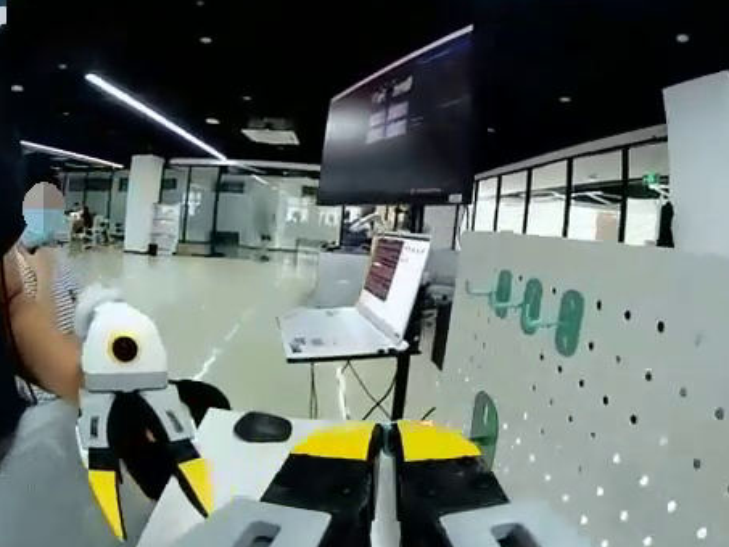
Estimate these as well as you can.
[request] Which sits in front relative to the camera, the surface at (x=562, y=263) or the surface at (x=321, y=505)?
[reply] surface at (x=321, y=505)
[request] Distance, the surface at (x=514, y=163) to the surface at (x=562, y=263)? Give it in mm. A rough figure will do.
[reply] 5340
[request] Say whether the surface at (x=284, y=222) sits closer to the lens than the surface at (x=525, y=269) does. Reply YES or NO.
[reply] NO
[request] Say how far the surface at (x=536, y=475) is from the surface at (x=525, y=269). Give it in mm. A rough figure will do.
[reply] 170
